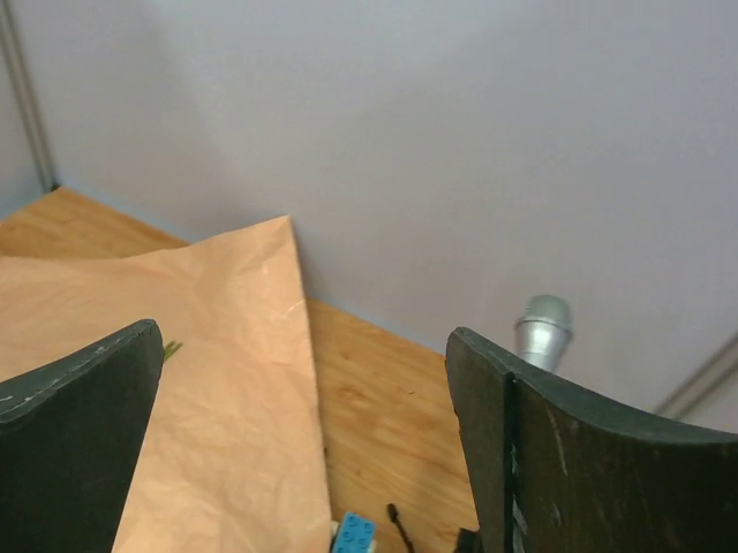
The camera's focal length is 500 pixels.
What is the distance between the camera and point (150, 60), in metres? Return JSON. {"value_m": 0.735}
depth of point (359, 265)
Measure in metres. Return JSON. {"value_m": 0.813}
From the camera, how far is point (411, 42), in metres? Return JSON. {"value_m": 0.589}
Give me the range from the camera to point (586, 254). Measure in metres. Return JSON. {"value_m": 0.659}
Between point (428, 62) and point (732, 37), which is nearer the lens? Return JSON. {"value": "point (732, 37)"}
Range to point (647, 274), in metres? Return JSON. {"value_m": 0.646}
Give me the direct distance from point (586, 254) to point (150, 60). Measure in metres. Return JSON. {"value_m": 0.693}
